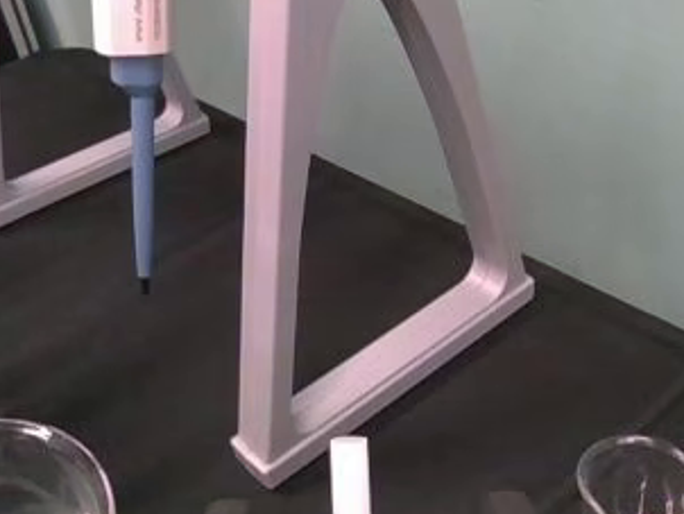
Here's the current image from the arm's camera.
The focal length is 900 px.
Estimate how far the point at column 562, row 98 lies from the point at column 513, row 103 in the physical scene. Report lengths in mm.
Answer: Estimated: 58 millimeters.
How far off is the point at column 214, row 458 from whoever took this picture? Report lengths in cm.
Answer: I'd estimate 38.5 centimeters.
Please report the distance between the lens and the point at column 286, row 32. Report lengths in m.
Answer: I'd estimate 0.283 meters.
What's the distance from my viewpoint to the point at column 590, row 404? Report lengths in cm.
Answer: Estimated at 38.8 centimeters.
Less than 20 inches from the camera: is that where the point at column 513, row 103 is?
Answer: nope
